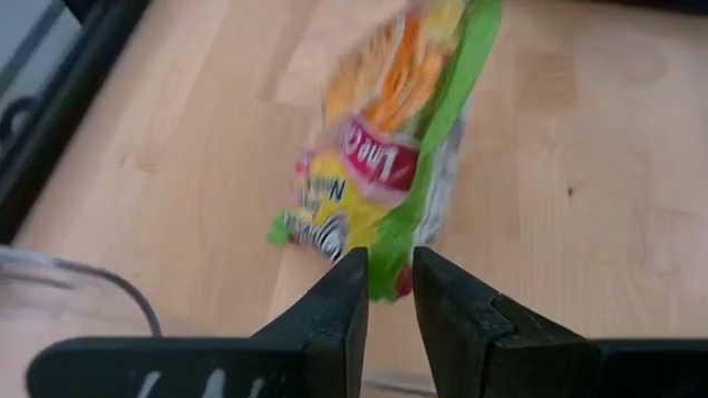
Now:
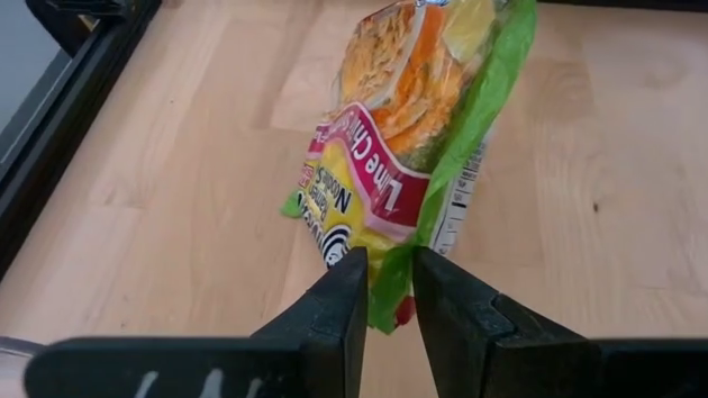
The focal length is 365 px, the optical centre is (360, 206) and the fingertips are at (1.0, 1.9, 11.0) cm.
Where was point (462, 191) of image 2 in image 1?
[448, 163]
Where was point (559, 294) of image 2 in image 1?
[530, 264]
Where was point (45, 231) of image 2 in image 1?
[62, 184]
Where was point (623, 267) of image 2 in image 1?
[588, 244]
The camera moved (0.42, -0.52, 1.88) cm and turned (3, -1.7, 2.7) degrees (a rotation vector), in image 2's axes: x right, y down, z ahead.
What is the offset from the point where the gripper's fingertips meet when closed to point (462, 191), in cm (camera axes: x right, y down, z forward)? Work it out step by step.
In image 1: (448, 163)
Lens distortion: small
Without the rotation = (448, 163) rotated by (-3, 1.7, -2.7) degrees = (457, 178)
Shift in y = 178 − 191 = -13 px
Pixels from centre = 178 − 206 = -28 px
Depth = (focal length × move down − pixels from centre × move ahead) ÷ shift = (365 × (-0.52) − (-28) × 1.88) ÷ (-13) = (-189.8 − (-52.64)) ÷ (-13) = -137.16 ÷ (-13) = 10.6 cm
Right of the camera = (x − centre x) × depth ÷ focal length = (462 − 360) × 10.6 ÷ 365 = 3.0 cm
Down from the camera = (y − centre y) × depth ÷ focal length = (191 − 206) × 10.6 ÷ 365 = -0.4 cm
Offset = (right, down, depth) − fingertips = (3.0, -0.4, 10.6) − (1.0, 1.9, 11.0) = (2.0, -2.3, -0.4) cm
If I closed now, would that point be between the fingertips? no
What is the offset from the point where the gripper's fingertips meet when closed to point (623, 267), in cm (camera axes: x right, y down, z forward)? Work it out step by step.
In image 1: (588, 244)
Lens distortion: small
Without the rotation = (588, 244) rotated by (-3, 1.7, -2.7) degrees = (607, 253)
Shift in x = 607 − 623 = -16 px
Pixels from centre = 607 − 360 = 247 px
Depth = (focal length × move right − pixels from centre × move ahead) ÷ shift = (365 × 0.42 − 247 × 1.88) ÷ (-16) = (153.3 − 464.36) ÷ (-16) = -311.06 ÷ (-16) = 19.4 cm
Right of the camera ≈ 14.2 cm
Down from the camera ≈ 3.3 cm
Offset = (right, down, depth) − fingertips = (14.2, 3.3, 19.4) − (1.0, 1.9, 11.0) = (13.2, 1.4, 8.4) cm
If I closed now, would that point be between the fingertips? no
